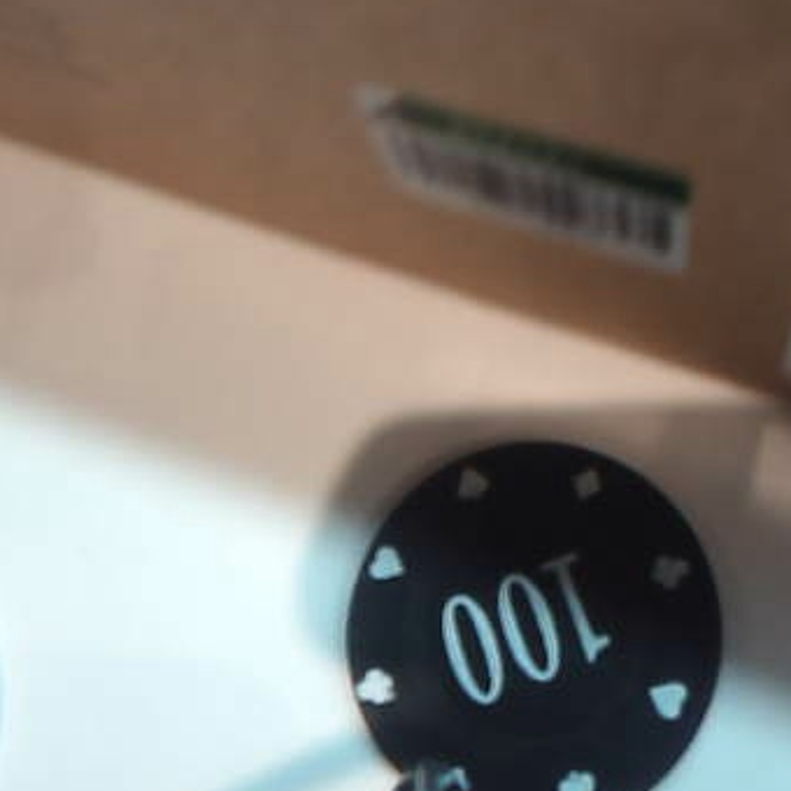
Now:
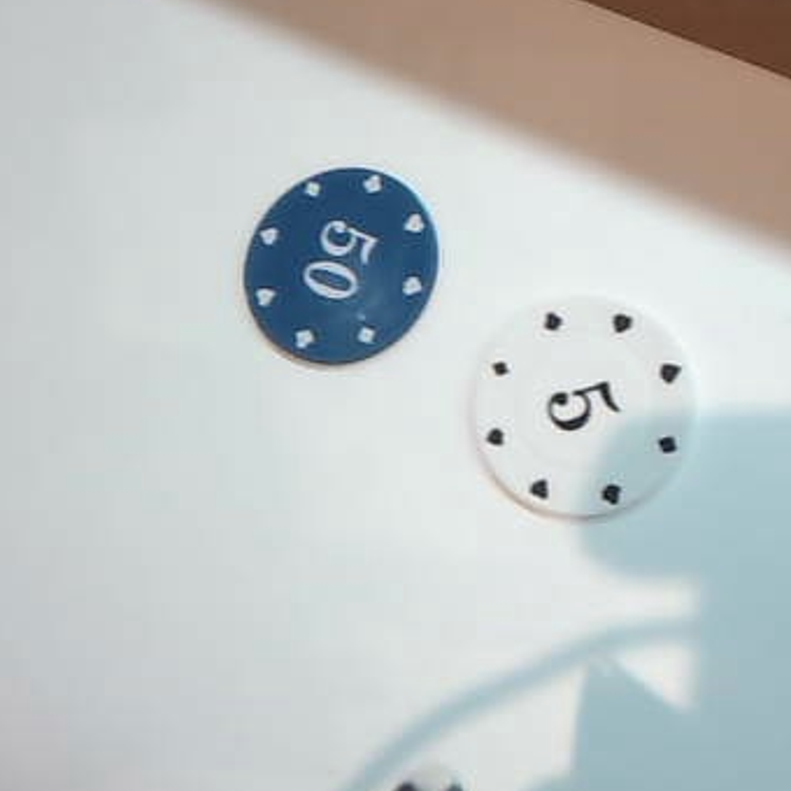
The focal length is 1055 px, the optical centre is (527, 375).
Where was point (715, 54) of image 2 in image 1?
[48, 168]
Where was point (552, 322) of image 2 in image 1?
out of view
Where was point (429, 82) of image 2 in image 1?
out of view
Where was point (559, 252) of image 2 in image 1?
out of view
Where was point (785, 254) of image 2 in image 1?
[136, 458]
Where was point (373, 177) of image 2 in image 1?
out of view
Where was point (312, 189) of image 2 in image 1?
out of view
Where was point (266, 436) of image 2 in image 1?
out of view
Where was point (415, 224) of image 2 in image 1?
out of view
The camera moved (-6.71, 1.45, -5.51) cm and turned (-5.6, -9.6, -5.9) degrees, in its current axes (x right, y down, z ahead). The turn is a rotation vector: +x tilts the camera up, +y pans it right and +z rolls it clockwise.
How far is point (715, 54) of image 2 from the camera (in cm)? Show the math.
In image 1: (48, 168)
Lens distortion: small
Corrected for the turn = (48, 168) rotated by (5.6, 9.6, 5.9) degrees = (266, 35)
Disparity in x = 266 - 715 = -449 px
Pixels from centre = 266 - 527 = -261 px
Depth = (focal length · move right - pixels from centre · move ahead) / disparity = (1055 · (-6.71) - (-261) · (-5.51)) / (-449) = (-7079.05 - 1438.11) / (-449) = -8517.16 / (-449) = 19.0 cm
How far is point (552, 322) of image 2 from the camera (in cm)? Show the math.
In image 1: out of view, so can't triangulate
Estimated depth ≈ 18.5 cm
